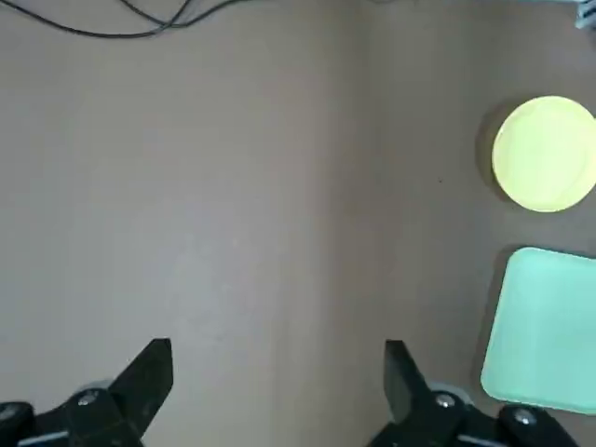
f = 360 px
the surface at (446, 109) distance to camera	0.589 metres
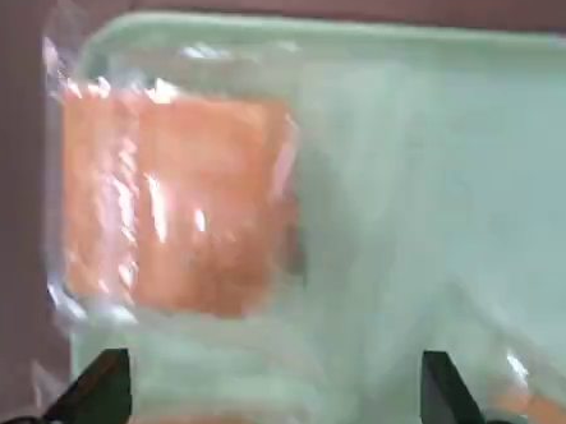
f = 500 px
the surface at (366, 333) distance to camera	0.205 metres
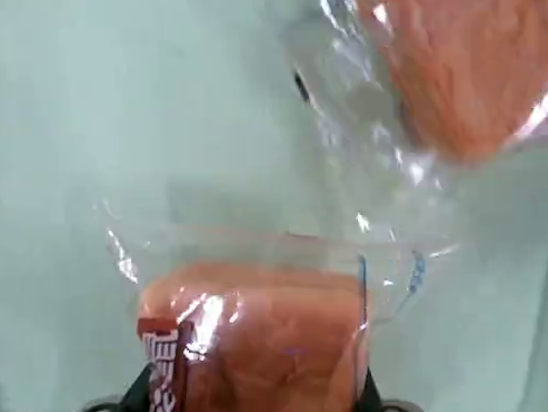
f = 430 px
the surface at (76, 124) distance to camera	0.175 metres
